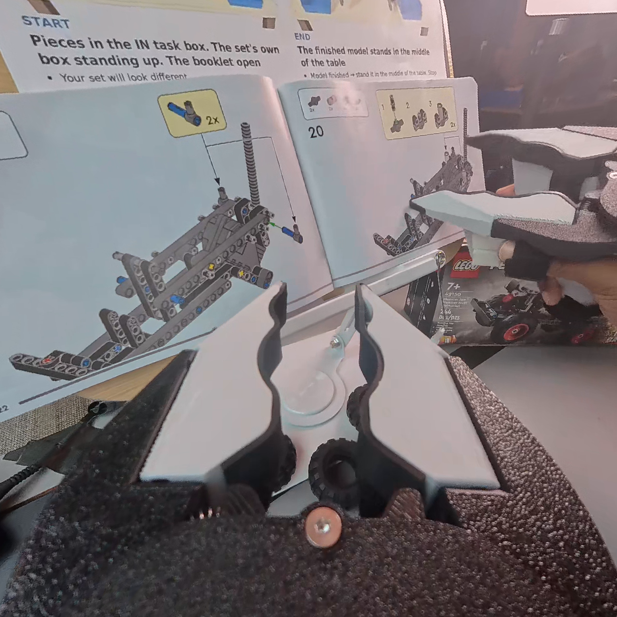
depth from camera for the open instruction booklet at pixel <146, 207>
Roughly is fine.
Approximately 16 cm.

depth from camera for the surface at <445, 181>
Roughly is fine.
Approximately 27 cm.

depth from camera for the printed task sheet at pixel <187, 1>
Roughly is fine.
Approximately 17 cm.

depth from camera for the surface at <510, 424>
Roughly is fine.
Approximately 7 cm.

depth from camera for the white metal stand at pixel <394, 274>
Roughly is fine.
Approximately 23 cm.

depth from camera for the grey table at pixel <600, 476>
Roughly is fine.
Approximately 27 cm.

